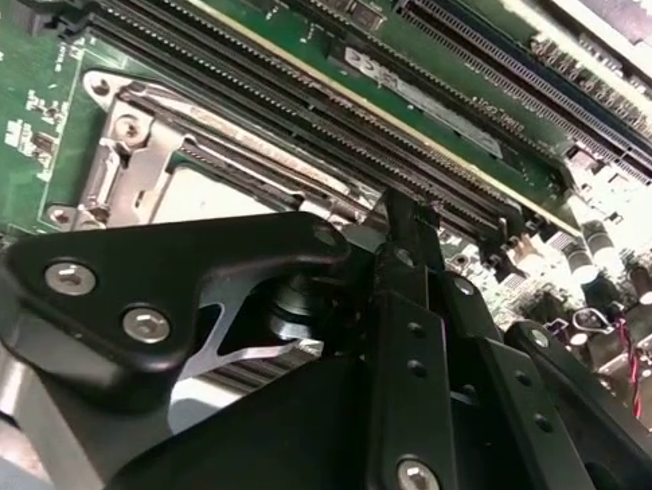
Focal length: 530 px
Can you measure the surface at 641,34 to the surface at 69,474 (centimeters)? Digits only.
9.2
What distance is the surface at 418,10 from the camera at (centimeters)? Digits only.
12.4
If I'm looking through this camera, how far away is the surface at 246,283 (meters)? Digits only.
0.097
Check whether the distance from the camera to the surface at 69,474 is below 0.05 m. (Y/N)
N.
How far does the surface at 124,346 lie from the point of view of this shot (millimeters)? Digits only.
69
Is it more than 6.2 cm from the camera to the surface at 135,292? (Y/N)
Y.
